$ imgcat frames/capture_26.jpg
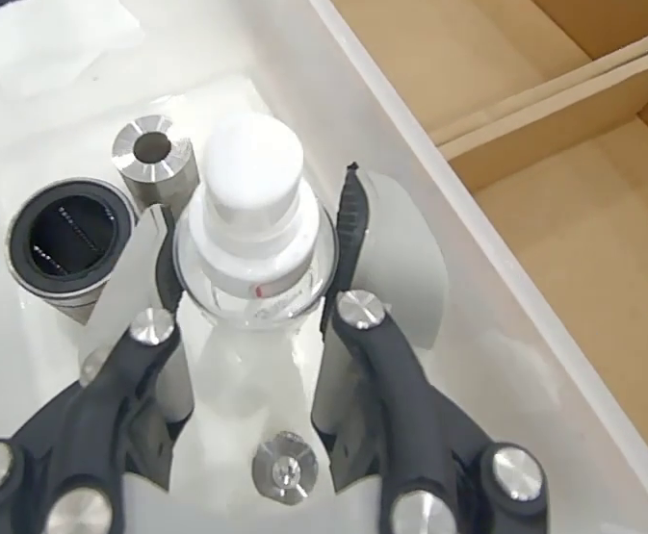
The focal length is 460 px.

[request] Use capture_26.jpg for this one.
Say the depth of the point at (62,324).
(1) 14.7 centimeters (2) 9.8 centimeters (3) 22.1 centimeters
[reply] 3
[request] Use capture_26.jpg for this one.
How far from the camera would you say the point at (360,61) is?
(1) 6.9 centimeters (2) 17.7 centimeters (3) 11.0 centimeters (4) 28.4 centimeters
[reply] 2
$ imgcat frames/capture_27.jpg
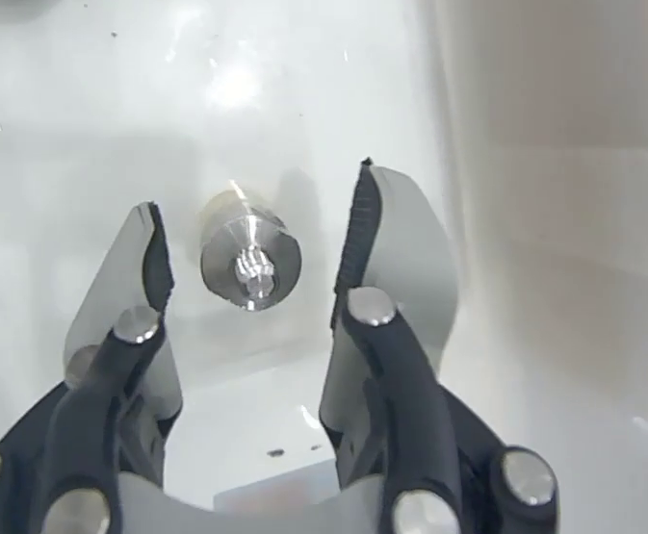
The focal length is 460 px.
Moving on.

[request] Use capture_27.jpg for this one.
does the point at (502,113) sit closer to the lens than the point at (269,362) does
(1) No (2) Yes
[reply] 2
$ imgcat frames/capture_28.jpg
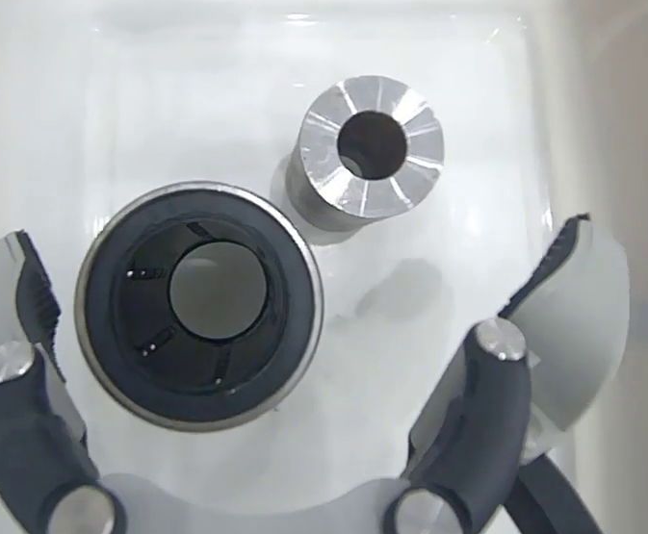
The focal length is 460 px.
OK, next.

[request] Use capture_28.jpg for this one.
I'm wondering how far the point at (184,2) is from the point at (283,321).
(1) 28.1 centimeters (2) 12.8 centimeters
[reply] 2
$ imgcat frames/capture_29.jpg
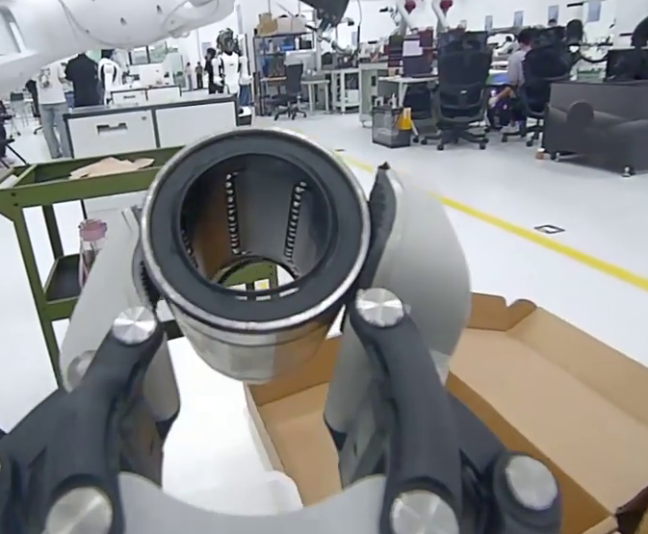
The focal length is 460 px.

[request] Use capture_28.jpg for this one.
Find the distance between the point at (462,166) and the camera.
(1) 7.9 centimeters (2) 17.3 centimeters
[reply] 2
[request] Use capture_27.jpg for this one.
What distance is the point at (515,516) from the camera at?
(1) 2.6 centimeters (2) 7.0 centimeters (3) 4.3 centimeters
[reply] 2
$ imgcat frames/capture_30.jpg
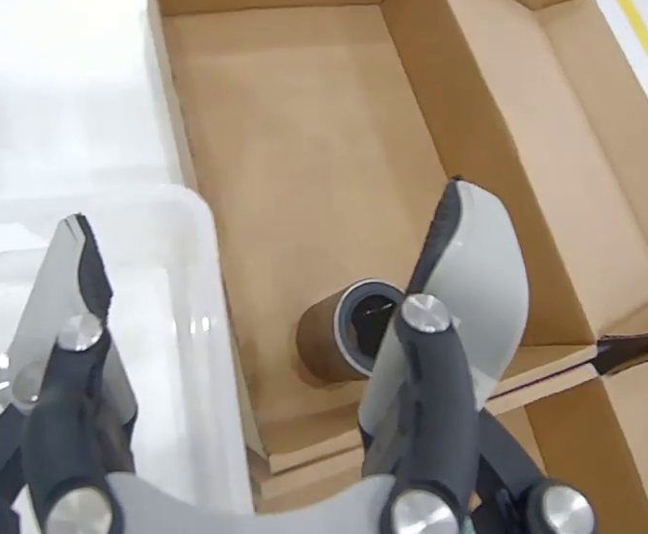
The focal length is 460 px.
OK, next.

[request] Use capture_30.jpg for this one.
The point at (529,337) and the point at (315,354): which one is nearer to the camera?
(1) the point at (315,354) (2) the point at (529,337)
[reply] 1
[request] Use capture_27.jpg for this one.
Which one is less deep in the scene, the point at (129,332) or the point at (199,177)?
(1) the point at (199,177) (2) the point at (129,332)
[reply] 2
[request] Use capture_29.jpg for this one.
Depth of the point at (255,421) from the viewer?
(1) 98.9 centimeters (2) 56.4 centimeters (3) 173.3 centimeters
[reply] 2
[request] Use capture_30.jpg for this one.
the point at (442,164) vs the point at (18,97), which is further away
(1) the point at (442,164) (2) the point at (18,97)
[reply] 1
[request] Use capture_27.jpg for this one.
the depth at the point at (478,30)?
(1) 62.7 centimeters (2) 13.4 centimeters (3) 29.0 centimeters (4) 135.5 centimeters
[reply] 2
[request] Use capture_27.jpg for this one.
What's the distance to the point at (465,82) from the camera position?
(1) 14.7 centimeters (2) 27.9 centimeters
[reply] 1
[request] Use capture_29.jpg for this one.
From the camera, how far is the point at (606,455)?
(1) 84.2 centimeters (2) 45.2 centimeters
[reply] 2
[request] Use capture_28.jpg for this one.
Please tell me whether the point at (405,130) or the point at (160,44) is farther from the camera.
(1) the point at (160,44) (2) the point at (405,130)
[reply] 1
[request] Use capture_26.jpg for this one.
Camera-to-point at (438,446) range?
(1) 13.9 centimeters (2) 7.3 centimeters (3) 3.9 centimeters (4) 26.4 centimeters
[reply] 2
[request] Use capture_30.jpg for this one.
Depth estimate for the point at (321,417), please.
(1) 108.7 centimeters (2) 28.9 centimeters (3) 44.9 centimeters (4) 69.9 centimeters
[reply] 2
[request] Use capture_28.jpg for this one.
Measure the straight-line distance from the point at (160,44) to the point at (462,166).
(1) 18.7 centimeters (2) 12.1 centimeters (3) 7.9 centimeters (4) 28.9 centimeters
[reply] 2
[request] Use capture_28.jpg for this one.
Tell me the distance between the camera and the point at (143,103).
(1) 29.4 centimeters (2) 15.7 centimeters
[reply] 2
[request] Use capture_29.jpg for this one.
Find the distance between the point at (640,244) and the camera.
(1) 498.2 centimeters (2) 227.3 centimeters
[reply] 2
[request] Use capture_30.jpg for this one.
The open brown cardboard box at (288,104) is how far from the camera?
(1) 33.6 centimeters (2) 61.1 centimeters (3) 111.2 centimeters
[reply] 1
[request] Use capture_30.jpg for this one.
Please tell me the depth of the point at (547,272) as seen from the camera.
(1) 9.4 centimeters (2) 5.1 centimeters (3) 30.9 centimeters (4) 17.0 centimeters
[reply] 3
